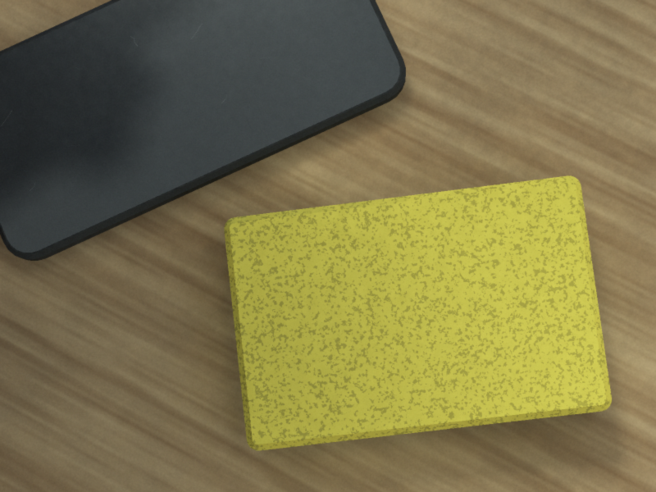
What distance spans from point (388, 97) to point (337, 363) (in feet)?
0.29

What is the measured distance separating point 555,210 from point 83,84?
158mm

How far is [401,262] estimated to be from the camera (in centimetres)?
33.7

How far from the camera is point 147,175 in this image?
0.36m

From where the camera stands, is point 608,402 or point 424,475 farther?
point 424,475

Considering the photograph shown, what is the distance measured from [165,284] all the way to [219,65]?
0.07 m

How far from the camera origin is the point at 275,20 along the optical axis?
36.5 centimetres

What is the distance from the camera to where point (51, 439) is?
0.36 m

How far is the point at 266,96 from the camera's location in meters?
0.36

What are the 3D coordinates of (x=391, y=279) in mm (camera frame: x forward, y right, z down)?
(336, 19, 10)

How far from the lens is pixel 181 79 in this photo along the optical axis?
36.5 centimetres

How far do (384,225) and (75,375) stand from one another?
4.49 inches

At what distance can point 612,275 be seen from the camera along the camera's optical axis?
1.175 ft

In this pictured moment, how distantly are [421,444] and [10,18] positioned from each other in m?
0.20

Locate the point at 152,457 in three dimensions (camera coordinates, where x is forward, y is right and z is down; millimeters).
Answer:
(361, -57, 68)

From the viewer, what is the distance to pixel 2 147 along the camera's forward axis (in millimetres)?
366

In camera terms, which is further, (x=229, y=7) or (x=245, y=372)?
(x=229, y=7)

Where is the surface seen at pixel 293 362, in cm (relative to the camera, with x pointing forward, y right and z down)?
(33.5, -1.0, 3.5)

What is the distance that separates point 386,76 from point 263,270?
76mm

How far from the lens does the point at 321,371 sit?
335mm
